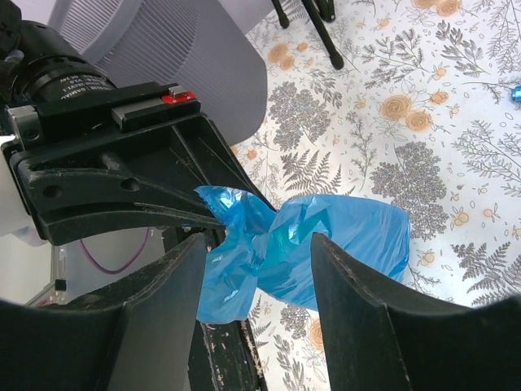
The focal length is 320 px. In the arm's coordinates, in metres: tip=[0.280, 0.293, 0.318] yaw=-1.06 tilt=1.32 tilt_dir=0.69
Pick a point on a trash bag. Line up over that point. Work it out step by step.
Trash bag: at (264, 252)
Going straight down, the gripper lands at: (291, 253)
Gap right in the picture ≈ -0.013 m
Gap up in the picture ≈ 0.002 m
Picture right, in the arm's axes = (cos(yaw), sin(yaw)) = (cos(-1.06), sin(-1.06)) = (0.489, -0.872)
Picture up, in the arm's axes = (-sin(yaw), cos(yaw)) = (0.872, 0.489)
Move = gap right × picture right + gap up × picture up = -0.013 × (0.489, -0.872) + 0.002 × (0.872, 0.489) = (-0.005, 0.012) m
New position = tip + move = (0.280, 0.293) + (-0.005, 0.012) = (0.275, 0.305) m
Distance to move = √((-0.005)² + 0.012²) = 0.013 m
Lined up before moving (within 0.02 m)? 0.013 < 0.02, so yes
